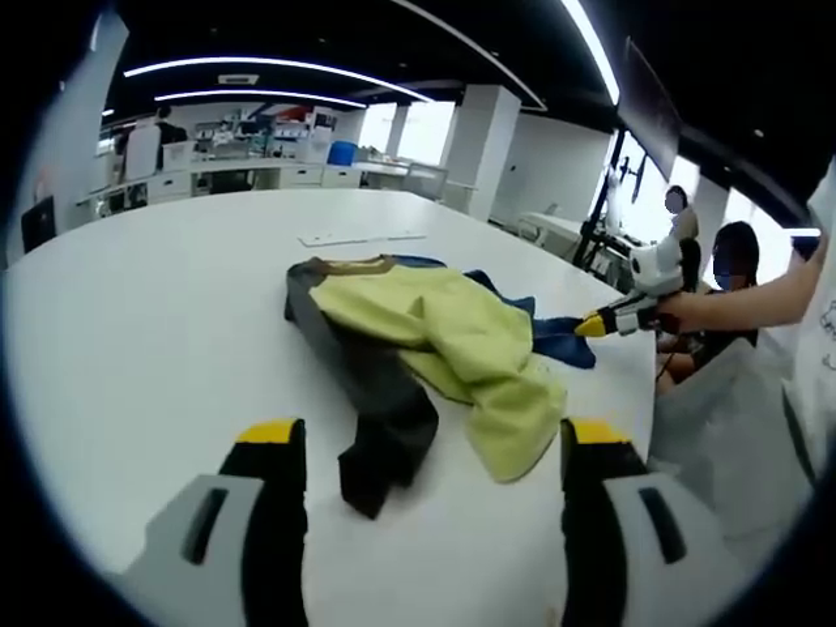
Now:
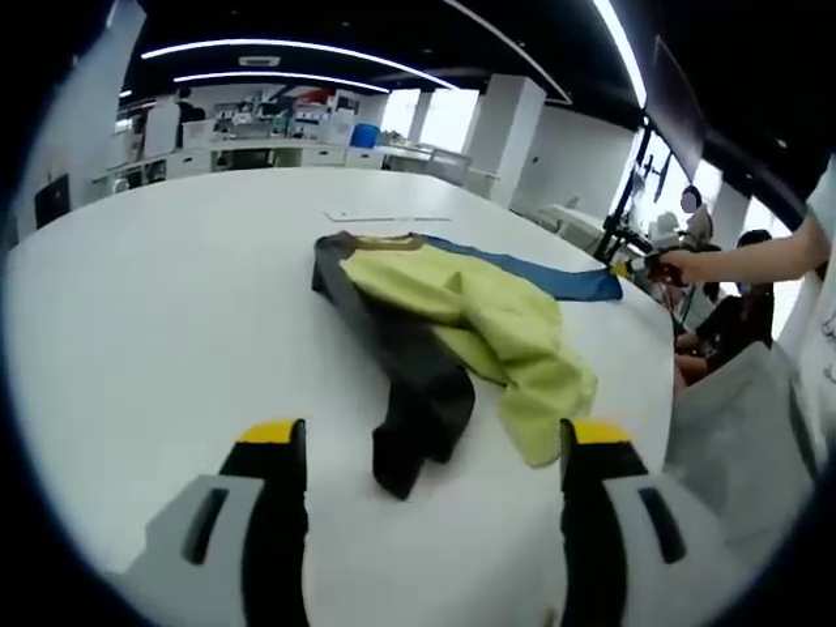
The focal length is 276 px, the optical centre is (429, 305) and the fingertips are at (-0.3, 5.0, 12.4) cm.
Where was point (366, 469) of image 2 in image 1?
[335, 492]
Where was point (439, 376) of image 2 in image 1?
[403, 402]
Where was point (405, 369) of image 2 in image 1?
[371, 394]
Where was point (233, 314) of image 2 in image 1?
[210, 344]
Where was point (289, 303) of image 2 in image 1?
[262, 332]
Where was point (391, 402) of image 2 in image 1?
[359, 427]
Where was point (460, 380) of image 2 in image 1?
[423, 405]
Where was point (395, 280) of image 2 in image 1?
[361, 307]
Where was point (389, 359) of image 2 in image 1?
[356, 386]
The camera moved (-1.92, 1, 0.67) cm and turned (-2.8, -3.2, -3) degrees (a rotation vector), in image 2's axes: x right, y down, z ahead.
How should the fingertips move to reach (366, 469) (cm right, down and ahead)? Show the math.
In image 1: (335, 492)
Lens distortion: too large to triangulate
Estimated depth: about 14.2 cm
Right of the camera: about -3.8 cm
Down from the camera: about 9.9 cm
From the fingertips = (right, down, depth) - fingertips = (-3.8, 9.9, 14.2) - (-0.3, 5.0, 12.4) = (-3.5, 4.9, 1.8) cm
Would closing now pinch that exact spot? no
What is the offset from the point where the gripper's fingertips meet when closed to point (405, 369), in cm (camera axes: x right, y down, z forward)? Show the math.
In image 1: (371, 394)
Lens distortion: too large to triangulate
Estimated depth: about 15.9 cm
Right of the camera = (x - centre x) * depth / focal length = (405 - 429) * 15.9 / 276 = -1.4 cm
Down from the camera = (y - centre y) * depth / focal length = (369 - 305) * 15.9 / 276 = 3.7 cm
From the fingertips = (right, down, depth) - fingertips = (-1.4, 3.7, 15.9) - (-0.3, 5.0, 12.4) = (-1.1, -1.3, 3.5) cm
Would closing now pinch that exact spot? no
